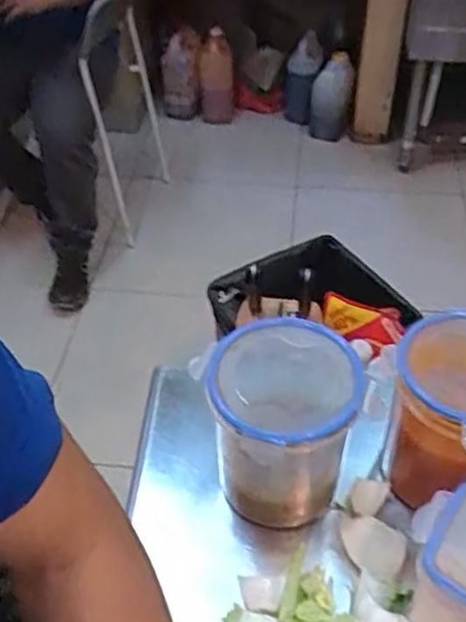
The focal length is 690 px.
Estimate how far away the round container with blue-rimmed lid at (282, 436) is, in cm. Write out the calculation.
Opposite edges: (282, 316), (282, 529)
Physical size ≈ 19.5 cm
Size in the image = 529 - 316 = 213 px
Distance from the camera = focal length × physical size / size in the image = 690 × 19.5 / 213 = 63.2 cm
